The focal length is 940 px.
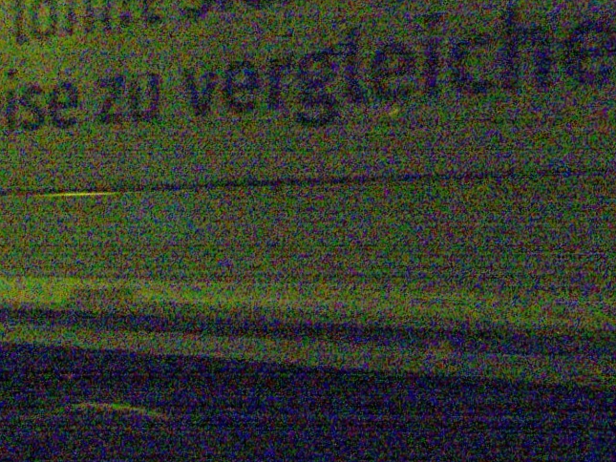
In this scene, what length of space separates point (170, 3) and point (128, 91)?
0.20 meters

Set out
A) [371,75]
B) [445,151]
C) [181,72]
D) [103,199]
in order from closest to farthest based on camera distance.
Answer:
[445,151], [371,75], [181,72], [103,199]

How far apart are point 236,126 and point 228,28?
197mm

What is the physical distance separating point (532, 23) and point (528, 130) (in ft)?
0.58

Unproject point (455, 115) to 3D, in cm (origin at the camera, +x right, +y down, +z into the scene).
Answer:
(25, -19, 165)

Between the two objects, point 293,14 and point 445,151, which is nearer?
point 445,151

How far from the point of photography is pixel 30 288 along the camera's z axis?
203 cm

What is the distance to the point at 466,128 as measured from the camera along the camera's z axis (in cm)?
157

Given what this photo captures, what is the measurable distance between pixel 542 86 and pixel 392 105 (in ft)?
0.85

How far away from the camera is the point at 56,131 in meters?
2.00

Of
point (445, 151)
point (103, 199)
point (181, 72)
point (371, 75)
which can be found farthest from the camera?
point (103, 199)

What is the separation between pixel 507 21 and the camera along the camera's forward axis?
5.14 feet

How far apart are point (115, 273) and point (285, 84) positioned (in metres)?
0.58

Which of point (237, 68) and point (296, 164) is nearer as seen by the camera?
point (296, 164)

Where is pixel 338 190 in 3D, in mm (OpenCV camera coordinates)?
(49, -69, 1655)

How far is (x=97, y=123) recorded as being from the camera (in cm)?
189

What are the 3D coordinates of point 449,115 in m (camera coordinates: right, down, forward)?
(0.24, -0.19, 1.65)

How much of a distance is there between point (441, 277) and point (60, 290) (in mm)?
851

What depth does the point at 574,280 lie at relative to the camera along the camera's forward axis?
1.50m

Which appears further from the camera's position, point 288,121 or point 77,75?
point 77,75

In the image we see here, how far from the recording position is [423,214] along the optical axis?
161 cm

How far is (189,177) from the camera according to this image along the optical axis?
1.90 meters

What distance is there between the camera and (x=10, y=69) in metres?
1.98
